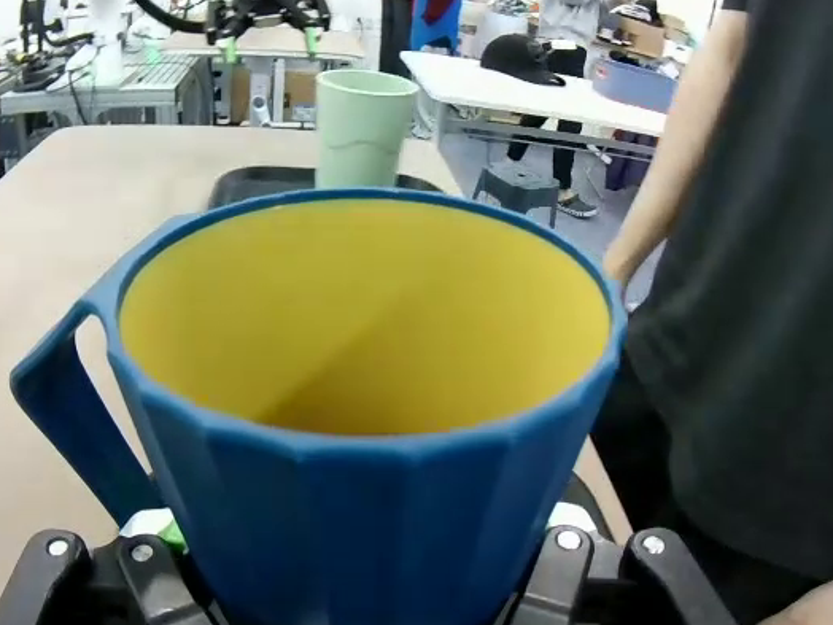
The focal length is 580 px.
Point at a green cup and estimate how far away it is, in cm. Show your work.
Position in the image: (364, 105)
Edges: (318, 128), (409, 128)
Apparent size = 409 - 318 = 91 px
True size ≈ 7.8 cm
Distance = focal length · true size / apparent size = 580 · 7.8 / 91 = 49.7 cm
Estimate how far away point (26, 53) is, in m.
1.732
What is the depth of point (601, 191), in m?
3.206
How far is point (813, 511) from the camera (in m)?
0.273
